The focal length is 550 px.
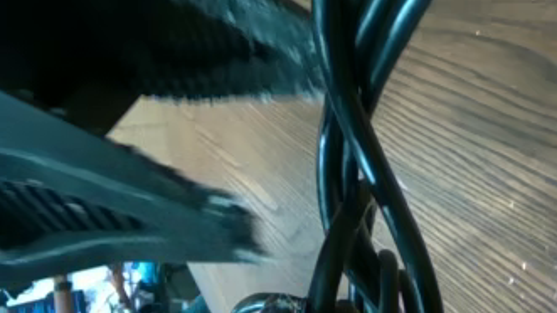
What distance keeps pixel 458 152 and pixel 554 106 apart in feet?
0.173

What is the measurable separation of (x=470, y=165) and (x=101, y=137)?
16.3 cm

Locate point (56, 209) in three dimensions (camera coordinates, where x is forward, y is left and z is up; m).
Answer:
(0.115, 0.044, -0.010)

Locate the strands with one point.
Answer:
(372,44)

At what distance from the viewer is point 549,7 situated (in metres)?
0.166

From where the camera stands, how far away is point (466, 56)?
0.206m

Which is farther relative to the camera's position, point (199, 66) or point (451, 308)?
point (451, 308)

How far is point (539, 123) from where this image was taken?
0.178m

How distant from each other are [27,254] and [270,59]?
0.066m

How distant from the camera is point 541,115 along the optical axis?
0.176m

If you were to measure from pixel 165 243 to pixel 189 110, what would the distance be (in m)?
0.594

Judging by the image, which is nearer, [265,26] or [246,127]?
[265,26]

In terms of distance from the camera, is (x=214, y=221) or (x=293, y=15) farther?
(x=293, y=15)

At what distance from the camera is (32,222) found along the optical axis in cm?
12.1

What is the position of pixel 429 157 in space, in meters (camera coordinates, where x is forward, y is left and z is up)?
(0.238, -0.068, 0.000)

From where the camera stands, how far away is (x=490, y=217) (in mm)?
207

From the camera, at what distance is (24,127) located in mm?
88

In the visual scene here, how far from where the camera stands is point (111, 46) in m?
0.149
